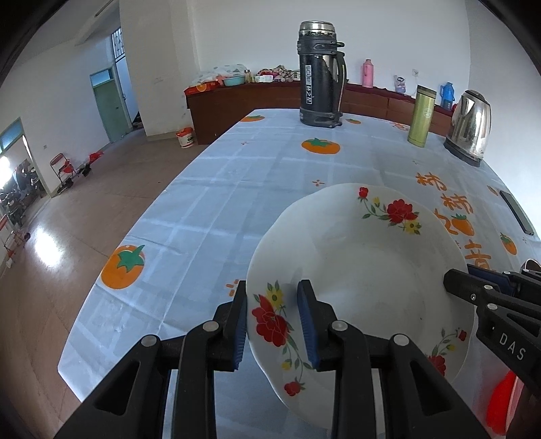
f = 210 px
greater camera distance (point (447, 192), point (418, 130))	point (418, 130)
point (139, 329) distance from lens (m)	0.178
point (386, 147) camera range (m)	0.438
